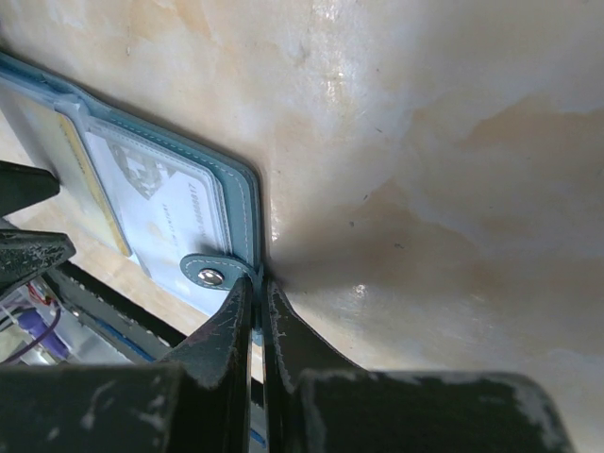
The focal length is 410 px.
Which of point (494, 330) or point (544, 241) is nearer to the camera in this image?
point (544, 241)

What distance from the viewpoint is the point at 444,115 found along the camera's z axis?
0.074 meters

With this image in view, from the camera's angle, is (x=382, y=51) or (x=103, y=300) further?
(x=103, y=300)

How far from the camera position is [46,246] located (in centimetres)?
15.9

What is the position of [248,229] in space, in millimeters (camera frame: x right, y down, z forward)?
(-17, 1, 126)

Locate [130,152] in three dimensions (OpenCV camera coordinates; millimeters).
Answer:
(-56, -24, 130)

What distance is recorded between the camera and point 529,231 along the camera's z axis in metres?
0.078

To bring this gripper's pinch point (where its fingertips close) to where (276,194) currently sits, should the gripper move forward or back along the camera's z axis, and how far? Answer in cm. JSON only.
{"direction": "back", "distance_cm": 3.3}

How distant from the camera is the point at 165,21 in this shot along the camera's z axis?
9.8 cm

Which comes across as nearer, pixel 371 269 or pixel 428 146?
pixel 428 146

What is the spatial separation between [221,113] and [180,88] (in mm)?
15

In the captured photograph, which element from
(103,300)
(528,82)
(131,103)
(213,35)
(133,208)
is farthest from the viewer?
(103,300)

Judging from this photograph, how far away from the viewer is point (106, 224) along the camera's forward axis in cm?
18.7

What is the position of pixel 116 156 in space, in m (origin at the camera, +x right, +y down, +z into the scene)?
(-0.064, -0.024, 0.137)

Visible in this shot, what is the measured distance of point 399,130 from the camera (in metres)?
0.081

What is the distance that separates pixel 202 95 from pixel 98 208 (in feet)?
0.334

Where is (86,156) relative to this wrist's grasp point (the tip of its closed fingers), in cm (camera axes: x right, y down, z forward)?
(-6.7, -4.8, 0.2)

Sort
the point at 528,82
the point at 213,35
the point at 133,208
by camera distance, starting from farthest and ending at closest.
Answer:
the point at 133,208
the point at 213,35
the point at 528,82

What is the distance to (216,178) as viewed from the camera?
117 mm

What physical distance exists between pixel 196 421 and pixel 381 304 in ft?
0.273

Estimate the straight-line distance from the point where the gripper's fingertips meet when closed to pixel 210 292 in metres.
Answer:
0.031

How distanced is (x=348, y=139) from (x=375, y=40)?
2.2cm

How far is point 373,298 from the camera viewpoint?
4.68 inches

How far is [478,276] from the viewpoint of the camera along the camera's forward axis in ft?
0.302

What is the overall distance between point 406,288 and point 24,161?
0.242 metres

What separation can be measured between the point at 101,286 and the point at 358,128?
0.332 metres

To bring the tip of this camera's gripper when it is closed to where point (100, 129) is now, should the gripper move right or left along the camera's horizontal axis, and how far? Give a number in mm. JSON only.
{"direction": "left", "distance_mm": 52}
